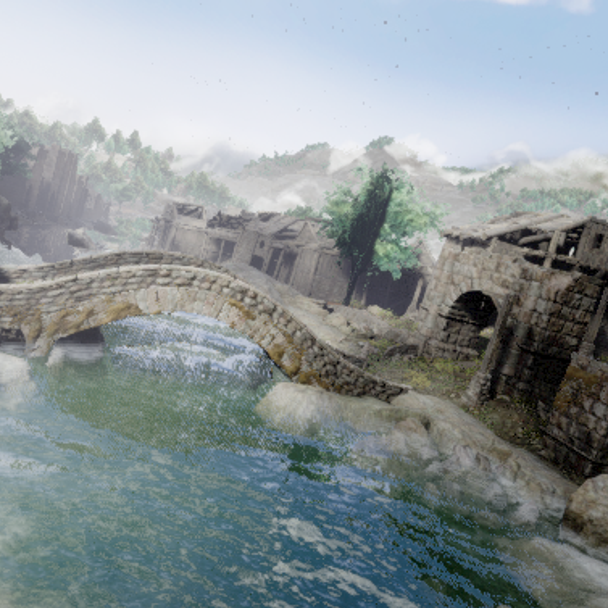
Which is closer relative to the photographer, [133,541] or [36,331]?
[133,541]

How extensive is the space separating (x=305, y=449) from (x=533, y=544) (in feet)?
22.9

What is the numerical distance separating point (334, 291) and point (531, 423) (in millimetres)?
33281

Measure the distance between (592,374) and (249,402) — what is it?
40.4 feet

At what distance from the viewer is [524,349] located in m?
24.3

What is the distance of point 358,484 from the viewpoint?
54.2 feet

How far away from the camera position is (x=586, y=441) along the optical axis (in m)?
18.9

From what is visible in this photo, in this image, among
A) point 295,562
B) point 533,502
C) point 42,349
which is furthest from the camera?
point 42,349

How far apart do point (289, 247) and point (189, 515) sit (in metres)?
50.1

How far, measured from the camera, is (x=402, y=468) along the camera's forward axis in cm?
1779

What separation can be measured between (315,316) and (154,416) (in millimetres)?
20666

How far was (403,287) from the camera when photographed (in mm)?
56721

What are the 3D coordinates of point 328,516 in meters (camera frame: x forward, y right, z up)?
(14.42, 0.55, -5.65)

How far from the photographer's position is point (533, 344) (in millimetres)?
24188

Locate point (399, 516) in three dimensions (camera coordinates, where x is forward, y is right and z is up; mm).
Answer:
(15200, 2528, -5856)

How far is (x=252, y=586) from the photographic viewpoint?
36.2 ft

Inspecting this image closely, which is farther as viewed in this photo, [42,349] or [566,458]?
[566,458]

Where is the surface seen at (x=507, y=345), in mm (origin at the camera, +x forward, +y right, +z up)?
(25038, 9099, -1821)

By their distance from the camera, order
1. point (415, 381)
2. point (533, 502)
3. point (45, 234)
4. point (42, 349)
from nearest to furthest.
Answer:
point (533, 502) → point (42, 349) → point (415, 381) → point (45, 234)

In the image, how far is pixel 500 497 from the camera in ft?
54.2

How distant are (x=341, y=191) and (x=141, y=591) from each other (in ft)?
139

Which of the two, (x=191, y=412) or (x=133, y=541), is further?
(x=191, y=412)

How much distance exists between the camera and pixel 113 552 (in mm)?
10578
